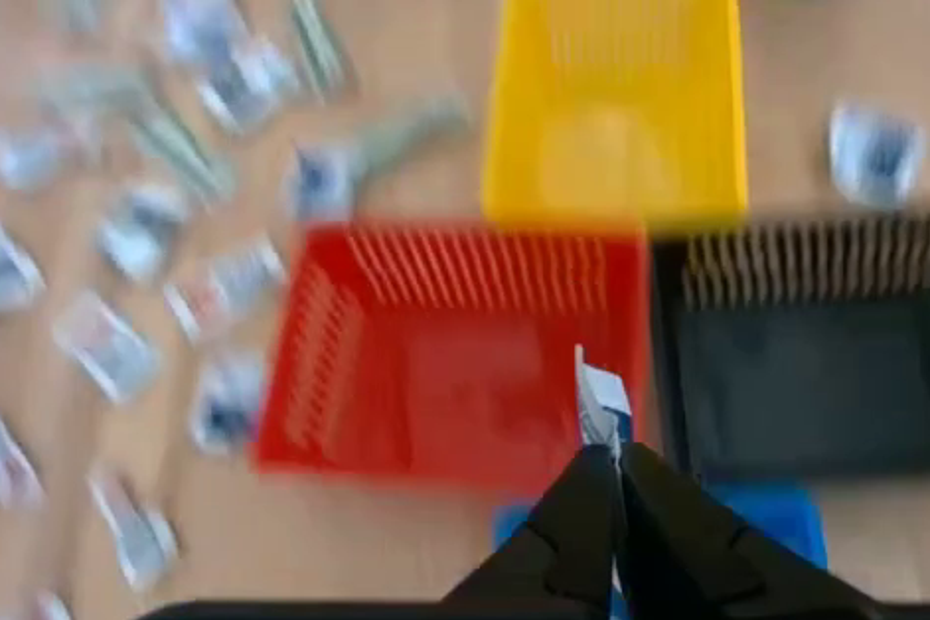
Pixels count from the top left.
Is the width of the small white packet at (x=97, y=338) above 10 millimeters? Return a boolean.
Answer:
True
